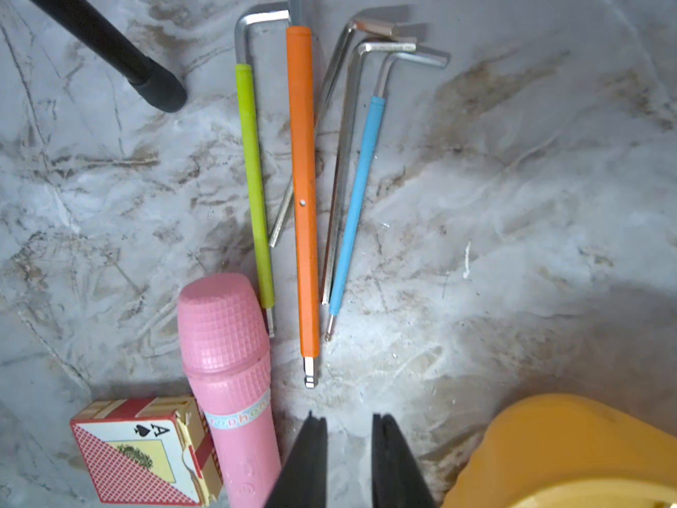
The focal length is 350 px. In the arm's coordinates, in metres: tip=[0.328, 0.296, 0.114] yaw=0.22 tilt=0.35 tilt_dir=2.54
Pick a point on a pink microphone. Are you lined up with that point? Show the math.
Pink microphone: at (219, 314)
Going straight down, the gripper lands at: (397, 299)
Offset right in the image ≈ -0.080 m
Offset up in the image ≈ 0.000 m
Image right, in the arm's axes = (cos(yaw), sin(yaw)) = (cos(0.22), sin(0.22)) = (0.976, 0.218)
Image up, in the arm's axes = (-sin(yaw), cos(yaw)) = (-0.218, 0.976)
Move = offset right × image right + offset up × image up = -0.080 × (0.976, 0.218) + 0.000 × (-0.218, 0.976) = (-0.078, -0.017) m
Target = tip + move = (0.328, 0.296) + (-0.078, -0.017) = (0.250, 0.279) m
Distance to move = √((-0.078)² + (-0.017)²) = 0.080 m
Lined up (within 0.02 m)? 0.080 ≥ 0.02, so no
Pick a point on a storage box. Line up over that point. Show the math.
Storage box: at (144, 440)
Going straight down, the gripper lands at: (397, 299)
Offset right in the image ≈ -0.156 m
Offset up in the image ≈ -0.098 m
Image right, in the arm's axes = (cos(yaw), sin(yaw)) = (cos(0.22), sin(0.22)) = (0.976, 0.218)
Image up, in the arm's axes = (-sin(yaw), cos(yaw)) = (-0.218, 0.976)
Move = offset right × image right + offset up × image up = -0.156 × (0.976, 0.218) + (-0.098) × (-0.218, 0.976) = (-0.131, -0.130) m
Target = tip + move = (0.328, 0.296) + (-0.131, -0.130) = (0.197, 0.166) m
Distance to move = √((-0.131)² + (-0.130)²) = 0.185 m
Lined up already (within 0.02 m)? 0.185 ≥ 0.02, so no
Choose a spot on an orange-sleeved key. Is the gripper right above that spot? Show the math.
Orange-sleeved key: at (298, 33)
Going straight down, the gripper lands at: (397, 299)
Offset right in the image ≈ -0.045 m
Offset up in the image ≈ 0.120 m
Image right, in the arm's axes = (cos(yaw), sin(yaw)) = (cos(0.22), sin(0.22)) = (0.976, 0.218)
Image up, in the arm's axes = (-sin(yaw), cos(yaw)) = (-0.218, 0.976)
Move = offset right × image right + offset up × image up = -0.045 × (0.976, 0.218) + 0.120 × (-0.218, 0.976) = (-0.070, 0.107) m
Target = tip + move = (0.328, 0.296) + (-0.070, 0.107) = (0.258, 0.403) m
Distance to move = √((-0.070)² + 0.107²) = 0.128 m
Lined up (within 0.02 m)? 0.128 ≥ 0.02, so no
